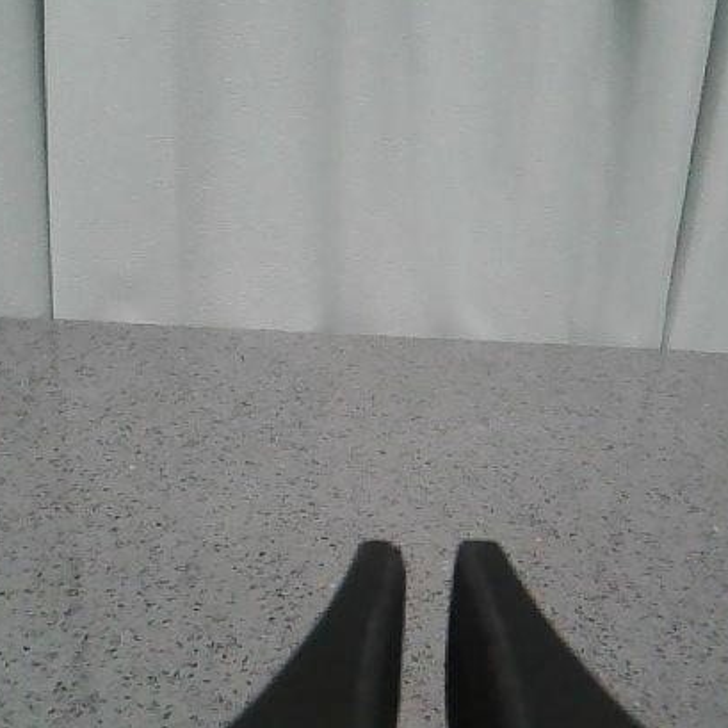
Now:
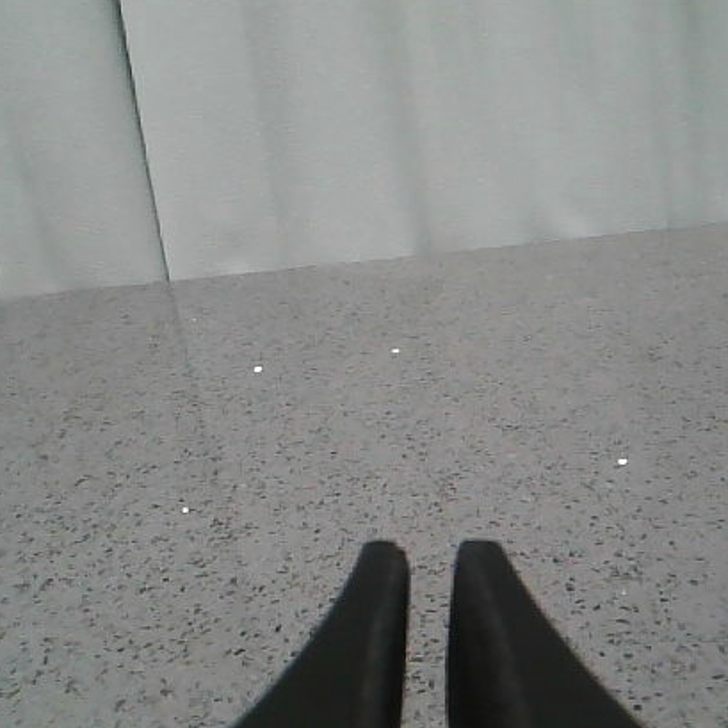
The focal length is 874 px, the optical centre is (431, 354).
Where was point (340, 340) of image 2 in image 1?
[225, 436]
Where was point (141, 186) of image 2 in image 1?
[37, 216]
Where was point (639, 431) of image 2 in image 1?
hidden
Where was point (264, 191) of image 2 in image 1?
[170, 243]
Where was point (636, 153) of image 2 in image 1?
[549, 270]
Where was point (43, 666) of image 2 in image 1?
out of view
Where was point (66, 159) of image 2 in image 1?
out of view
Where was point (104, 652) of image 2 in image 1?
out of view
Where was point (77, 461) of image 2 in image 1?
out of view
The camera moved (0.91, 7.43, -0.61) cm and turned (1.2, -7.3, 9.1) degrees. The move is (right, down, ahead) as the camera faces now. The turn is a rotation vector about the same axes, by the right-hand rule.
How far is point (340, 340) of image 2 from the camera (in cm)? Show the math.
Same point in image 1: (225, 436)
Lens distortion: small
Corrected for the turn = (225, 436) rotated by (-1.2, 7.3, -9.1) degrees = (355, 475)
Shift in y = 475 - 340 = 135 px
Pixels from centre = 475 - 354 = 121 px
Depth = (focal length * move down - pixels from centre * move ahead) / shift = (874 * 7.43 - 121 * (-0.61)) / 135 = (6493.82 - (-73.81)) / 135 = 6567.63 / 135 = 48.6 cm
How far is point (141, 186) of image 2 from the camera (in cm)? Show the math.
Same point in image 1: (37, 216)
Lens distortion: small
Corrected for the turn = (37, 216) rotated by (-1.2, 7.3, -9.1) degrees = (150, 293)
Shift in y = 293 - 186 = 107 px
Pixels from centre = 293 - 354 = -61 px
Depth = (focal length * move down - pixels from centre * move ahead) / shift = (874 * 7.43 - (-61) * (-0.61)) / 107 = (6493.82 - 37.21) / 107 = 6456.61 / 107 = 60.3 cm
